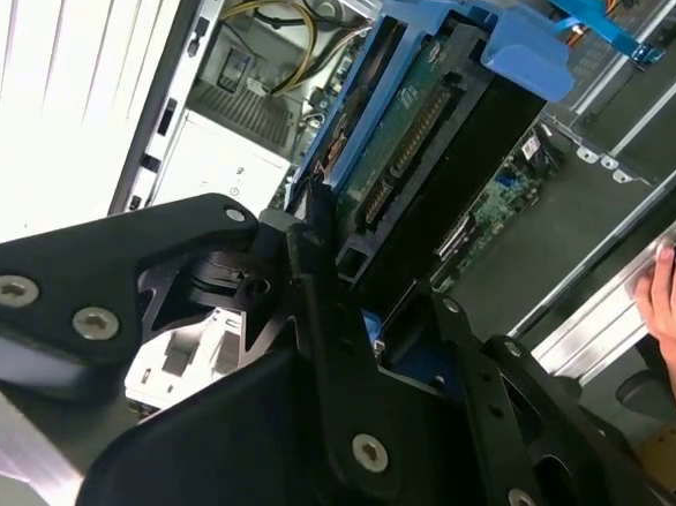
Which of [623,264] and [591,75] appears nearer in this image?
[591,75]

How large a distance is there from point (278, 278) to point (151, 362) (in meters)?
0.62

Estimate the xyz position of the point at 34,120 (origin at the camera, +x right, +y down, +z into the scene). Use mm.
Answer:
(-316, -138, 464)

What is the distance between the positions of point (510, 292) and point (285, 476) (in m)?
0.41

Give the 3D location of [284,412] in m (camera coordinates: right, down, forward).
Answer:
(-0.009, 0.025, 0.072)

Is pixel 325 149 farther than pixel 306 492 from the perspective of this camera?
Yes

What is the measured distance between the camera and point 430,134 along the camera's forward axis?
110 mm

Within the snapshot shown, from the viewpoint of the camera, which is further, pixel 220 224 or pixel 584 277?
pixel 584 277

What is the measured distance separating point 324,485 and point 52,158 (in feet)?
1.78

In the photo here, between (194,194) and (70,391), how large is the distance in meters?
0.29

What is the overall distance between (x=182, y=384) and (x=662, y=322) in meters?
0.64

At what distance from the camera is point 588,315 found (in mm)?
606

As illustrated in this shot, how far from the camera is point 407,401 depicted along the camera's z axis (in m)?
0.09

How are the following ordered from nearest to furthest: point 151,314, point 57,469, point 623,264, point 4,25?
1. point 57,469
2. point 151,314
3. point 623,264
4. point 4,25

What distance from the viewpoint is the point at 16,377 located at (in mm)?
62

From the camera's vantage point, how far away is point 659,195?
0.33 m

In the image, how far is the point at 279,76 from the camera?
433mm

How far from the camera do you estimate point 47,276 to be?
2.72 inches

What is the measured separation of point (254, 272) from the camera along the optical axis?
4.33 inches

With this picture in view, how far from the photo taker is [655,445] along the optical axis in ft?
6.63

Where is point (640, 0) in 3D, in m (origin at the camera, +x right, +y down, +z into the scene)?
(0.201, -0.168, 0.306)

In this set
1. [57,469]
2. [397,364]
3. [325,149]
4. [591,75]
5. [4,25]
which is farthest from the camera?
[4,25]

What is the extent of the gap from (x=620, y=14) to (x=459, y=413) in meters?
0.35
